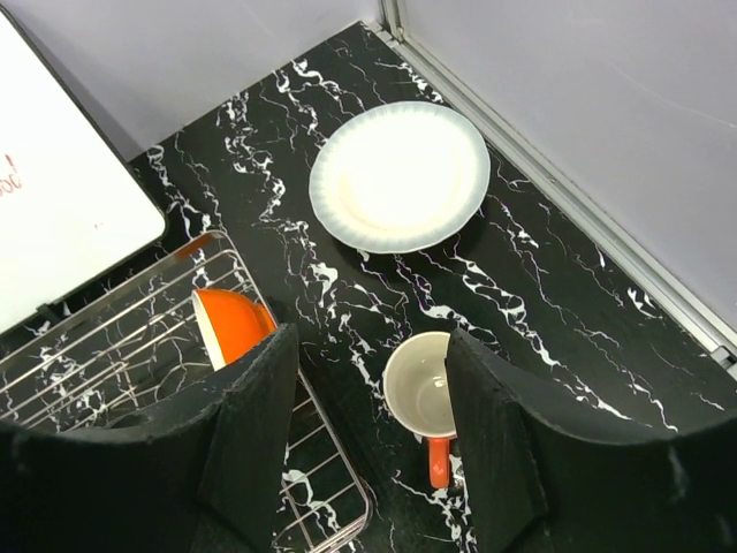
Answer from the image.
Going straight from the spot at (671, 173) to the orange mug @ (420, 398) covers 31 centimetres.
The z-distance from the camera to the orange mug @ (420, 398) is 37 centimetres.
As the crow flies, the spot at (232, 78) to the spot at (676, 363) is 67 centimetres.
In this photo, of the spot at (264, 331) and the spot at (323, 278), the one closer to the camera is the spot at (264, 331).
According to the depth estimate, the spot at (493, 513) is 9 centimetres from the camera.
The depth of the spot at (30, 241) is 53 centimetres.
